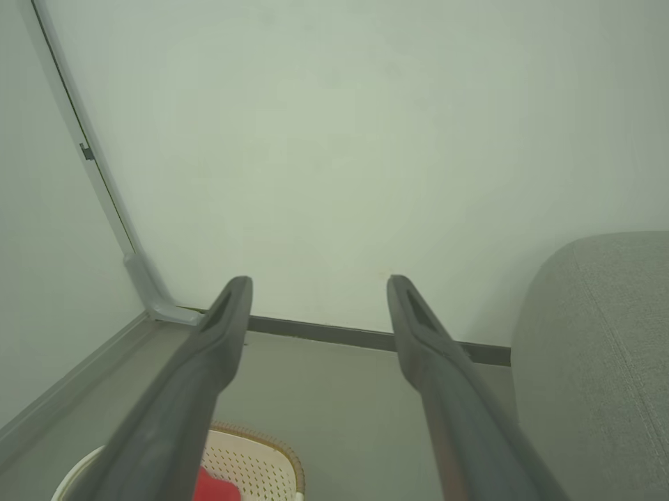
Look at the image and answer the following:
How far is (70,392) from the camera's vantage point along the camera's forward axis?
680 millimetres

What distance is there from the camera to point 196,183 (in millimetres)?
706

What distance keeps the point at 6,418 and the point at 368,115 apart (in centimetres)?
85.3

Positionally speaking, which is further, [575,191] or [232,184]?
[232,184]

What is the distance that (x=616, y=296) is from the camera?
1.065 feet

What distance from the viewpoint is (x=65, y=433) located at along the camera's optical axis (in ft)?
2.064

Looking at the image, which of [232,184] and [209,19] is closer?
[209,19]

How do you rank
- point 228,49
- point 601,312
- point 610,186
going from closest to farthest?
point 601,312 < point 610,186 < point 228,49

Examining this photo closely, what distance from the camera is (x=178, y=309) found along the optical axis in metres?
0.878

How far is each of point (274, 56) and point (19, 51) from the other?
0.487 m

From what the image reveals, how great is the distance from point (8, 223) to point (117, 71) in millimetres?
346

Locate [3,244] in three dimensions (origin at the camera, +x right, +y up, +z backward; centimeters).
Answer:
(-60.0, 1.2, -58.7)

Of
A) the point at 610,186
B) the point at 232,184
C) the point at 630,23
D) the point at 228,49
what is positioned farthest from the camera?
the point at 232,184

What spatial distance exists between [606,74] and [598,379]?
375mm

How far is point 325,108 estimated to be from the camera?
0.556m

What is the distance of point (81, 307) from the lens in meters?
0.717

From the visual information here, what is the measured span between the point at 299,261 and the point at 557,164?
474mm

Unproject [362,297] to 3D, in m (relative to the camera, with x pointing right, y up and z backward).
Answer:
(0.058, -0.098, -0.703)

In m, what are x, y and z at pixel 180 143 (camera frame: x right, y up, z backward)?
(-0.303, 0.210, -0.675)

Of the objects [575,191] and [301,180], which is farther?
[301,180]

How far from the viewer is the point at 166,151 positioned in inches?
27.29

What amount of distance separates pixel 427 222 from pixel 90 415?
2.575 feet

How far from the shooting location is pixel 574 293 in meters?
0.374
